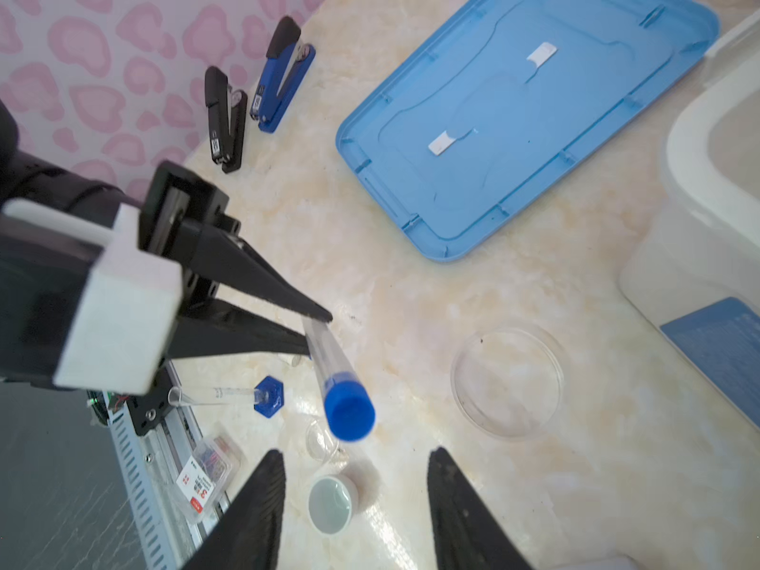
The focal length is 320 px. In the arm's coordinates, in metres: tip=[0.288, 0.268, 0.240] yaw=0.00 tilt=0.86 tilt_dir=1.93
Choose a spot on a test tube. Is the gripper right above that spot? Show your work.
Test tube: pixel (349, 412)
Where the gripper would land: (445, 421)
Gap right in the picture ~ 0.000 m
Gap up in the picture ~ 0.014 m
Picture right, in the arm's axes = (cos(yaw), sin(yaw)) = (cos(0.00), sin(0.00)) = (1.000, 0.000)
Picture up, in the arm's axes = (-sin(yaw), cos(yaw)) = (0.000, 1.000)
Move = gap right * picture right + gap up * picture up = 0.000 * (1.000, 0.000) + 0.014 * (0.000, 1.000) = (0.000, 0.014) m
Target = tip + move = (0.288, 0.268) + (0.000, 0.014) = (0.288, 0.282) m
Length of the move = sqrt(0.000**2 + 0.014**2) = 0.014 m
Lined up (within 0.02 m)? 0.014 < 0.02, so yes
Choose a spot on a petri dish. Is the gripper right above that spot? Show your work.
Petri dish: pixel (508, 363)
Where the gripper would land: (445, 421)
Gap right in the picture ~ 0.060 m
Gap up in the picture ~ 0.047 m
Picture right, in the arm's axes = (cos(yaw), sin(yaw)) = (cos(0.00), sin(0.00)) = (1.000, 0.000)
Picture up, in the arm's axes = (-sin(yaw), cos(yaw)) = (0.000, 1.000)
Move = gap right * picture right + gap up * picture up = 0.060 * (1.000, 0.000) + 0.047 * (0.000, 1.000) = (0.060, 0.047) m
Target = tip + move = (0.288, 0.268) + (0.060, 0.047) = (0.348, 0.315) m
Length of the move = sqrt(0.060**2 + 0.047**2) = 0.076 m
Lined up (within 0.02 m)? 0.076 >= 0.02, so no
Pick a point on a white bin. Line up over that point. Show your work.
White bin: pixel (717, 276)
Where the gripper would land: (445, 421)
Gap right in the picture ~ 0.155 m
Gap up in the picture ~ 0.072 m
Picture right, in the arm's axes = (cos(yaw), sin(yaw)) = (cos(0.00), sin(0.00)) = (1.000, 0.000)
Picture up, in the arm's axes = (-sin(yaw), cos(yaw)) = (0.000, 1.000)
Move = gap right * picture right + gap up * picture up = 0.155 * (1.000, 0.000) + 0.072 * (0.000, 1.000) = (0.155, 0.072) m
Target = tip + move = (0.288, 0.268) + (0.155, 0.072) = (0.443, 0.340) m
Length of the move = sqrt(0.155**2 + 0.072**2) = 0.171 m
Already lined up (within 0.02 m)? 0.171 >= 0.02, so no
